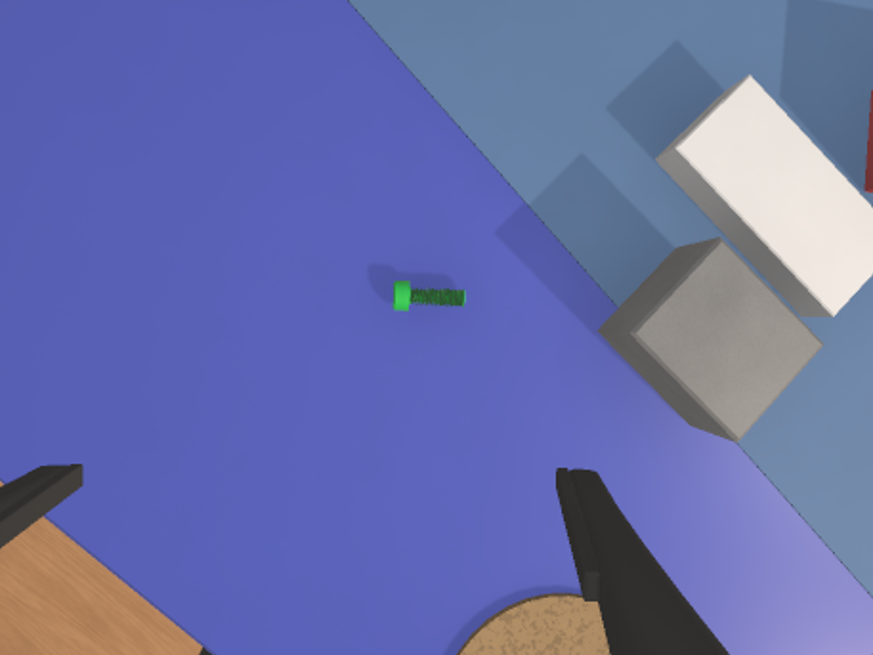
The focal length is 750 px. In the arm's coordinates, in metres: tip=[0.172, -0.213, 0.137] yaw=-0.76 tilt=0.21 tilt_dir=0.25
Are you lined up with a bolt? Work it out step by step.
Bolt: at (426, 296)
Spot straight below the gripper: (359, 389)
Gap right in the picture ≈ 0.027 m
Gap up in the picture ≈ 0.038 m
Picture right, in the arm's axes = (cos(yaw), sin(yaw)) = (cos(-0.76), sin(-0.76)) = (0.725, -0.689)
Picture up, in the arm's axes = (-sin(yaw), cos(yaw)) = (0.689, 0.725)
Move = gap right × picture right + gap up × picture up = 0.027 × (0.725, -0.689) + 0.038 × (0.689, 0.725) = (0.046, 0.009) m
Goal = tip + move = (0.172, -0.213) + (0.046, 0.009) = (0.218, -0.204) m
Distance to move = √(0.046² + 0.009²) = 0.047 m
Lined up (within 0.02 m)? 0.047 ≥ 0.02, so no
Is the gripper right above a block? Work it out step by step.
Block: at (711, 338)
Spot straight below the gripper: (359, 389)
Gap right in the picture ≈ 0.132 m
Gap up in the picture ≈ 0.024 m
Picture right, in the arm's axes = (cos(yaw), sin(yaw)) = (cos(-0.76), sin(-0.76)) = (0.725, -0.689)
Picture up, in the arm's axes = (-sin(yaw), cos(yaw)) = (0.689, 0.725)
Move = gap right × picture right + gap up × picture up = 0.132 × (0.725, -0.689) + 0.024 × (0.689, 0.725) = (0.112, -0.074) m
Goal = tip + move = (0.172, -0.213) + (0.112, -0.074) = (0.284, -0.287) m
Distance to move = √(0.112² + (-0.074)²) = 0.134 m
Lined up (within 0.02 m)? 0.134 ≥ 0.02, so no
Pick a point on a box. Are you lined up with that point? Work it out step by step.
Box: at (780, 199)
Spot straight below the gripper: (359, 389)
Gap right in the picture ≈ 0.173 m
Gap up in the picture ≈ 0.082 m
Picture right, in the arm's axes = (cos(yaw), sin(yaw)) = (cos(-0.76), sin(-0.76)) = (0.725, -0.689)
Picture up, in the arm's axes = (-sin(yaw), cos(yaw)) = (0.689, 0.725)
Move = gap right × picture right + gap up × picture up = 0.173 × (0.725, -0.689) + 0.082 × (0.689, 0.725) = (0.182, -0.060) m
Goal = tip + move = (0.172, -0.213) + (0.182, -0.060) = (0.354, -0.273) m
Distance to move = √(0.182² + (-0.060)²) = 0.192 m
Lined up (within 0.02 m)? 0.192 ≥ 0.02, so no
